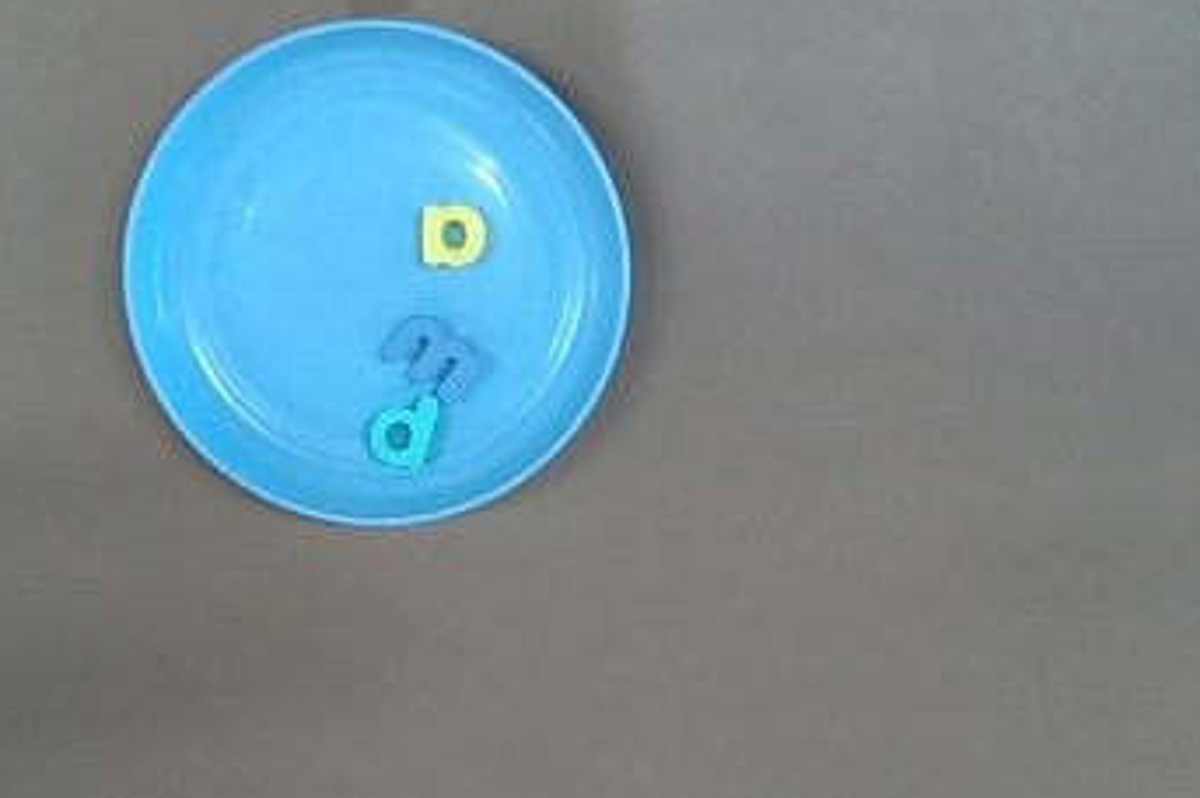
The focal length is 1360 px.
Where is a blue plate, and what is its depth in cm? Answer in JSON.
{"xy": [376, 362], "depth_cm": 55.2}
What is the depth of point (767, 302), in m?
0.56
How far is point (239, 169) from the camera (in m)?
0.54
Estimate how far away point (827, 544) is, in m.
0.57
